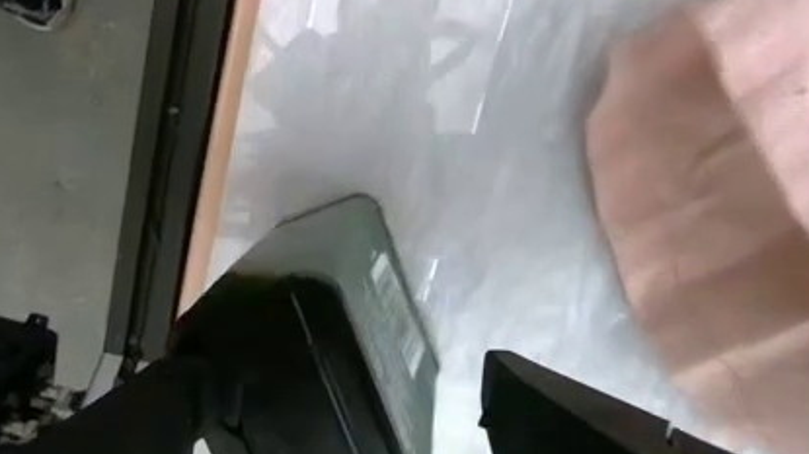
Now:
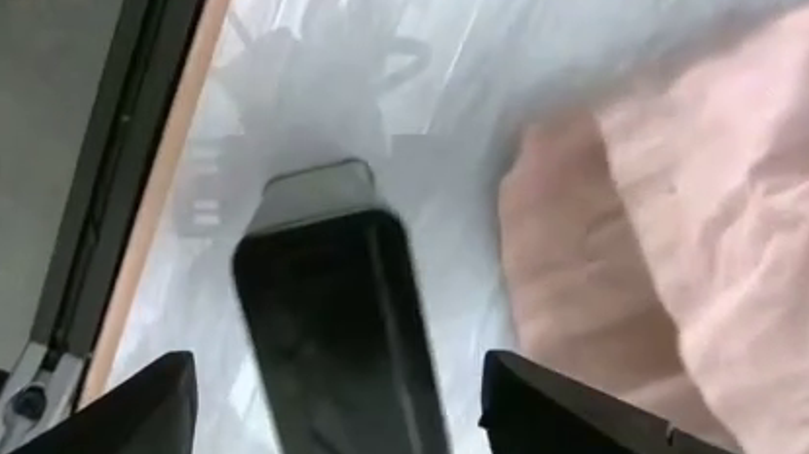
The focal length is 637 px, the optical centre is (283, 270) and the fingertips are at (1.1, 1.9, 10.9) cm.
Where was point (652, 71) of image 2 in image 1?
out of view
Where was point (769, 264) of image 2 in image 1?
out of view
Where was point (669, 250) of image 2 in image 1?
[805, 162]
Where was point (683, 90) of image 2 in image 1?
out of view
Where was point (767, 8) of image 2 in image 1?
out of view
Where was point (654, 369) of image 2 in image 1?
[797, 308]
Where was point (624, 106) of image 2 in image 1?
[731, 0]
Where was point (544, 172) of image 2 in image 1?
[640, 96]
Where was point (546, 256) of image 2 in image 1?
[650, 196]
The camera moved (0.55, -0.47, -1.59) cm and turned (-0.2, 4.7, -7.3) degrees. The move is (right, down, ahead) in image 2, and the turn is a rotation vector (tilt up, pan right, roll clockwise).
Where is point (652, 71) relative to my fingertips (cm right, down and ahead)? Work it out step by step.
Match in image 1: out of view, so can't triangulate
Estimated depth: about 16.3 cm
Right of the camera = (x - centre x) * depth / focal length = (652 - 283) * 16.3 / 637 = 9.4 cm
Down from the camera = (y - centre y) * depth / focal length = (71 - 270) * 16.3 / 637 = -5.1 cm
Offset = (right, down, depth) - fingertips = (9.4, -5.1, 16.3) - (1.1, 1.9, 10.9) = (8.3, -7.0, 5.4) cm
If I closed now, would that point be between the fingertips? no
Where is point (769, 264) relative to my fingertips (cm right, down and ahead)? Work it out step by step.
Match in image 1: out of view, so can't triangulate
Estimated depth: about 17.0 cm
Right of the camera = (x - centre x) * depth / focal length = (769 - 283) * 17.0 / 637 = 13.0 cm
Down from the camera = (y - centre y) * depth / focal length = (264 - 270) * 17.0 / 637 = -0.2 cm
Offset = (right, down, depth) - fingertips = (13.0, -0.2, 17.0) - (1.1, 1.9, 10.9) = (11.9, -2.1, 6.1) cm
If I closed now, would that point be between the fingertips? no
